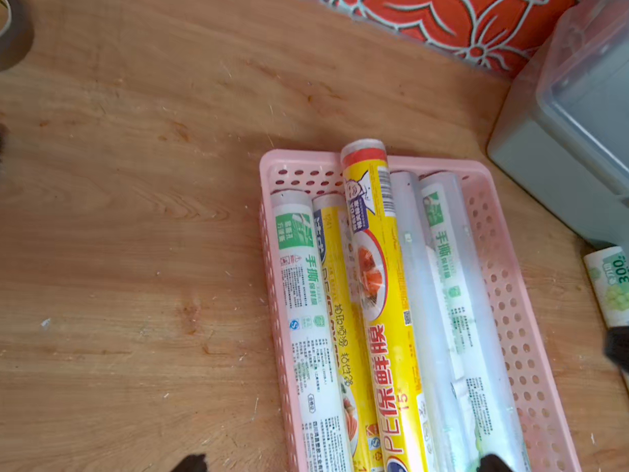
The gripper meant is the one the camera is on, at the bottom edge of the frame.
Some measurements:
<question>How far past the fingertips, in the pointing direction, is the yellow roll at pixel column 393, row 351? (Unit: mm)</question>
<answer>Around 152mm.</answer>
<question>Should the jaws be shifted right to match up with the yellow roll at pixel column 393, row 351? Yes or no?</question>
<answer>Yes.</answer>
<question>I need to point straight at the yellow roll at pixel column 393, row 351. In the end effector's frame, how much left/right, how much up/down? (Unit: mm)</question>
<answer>45mm right; 81mm down.</answer>
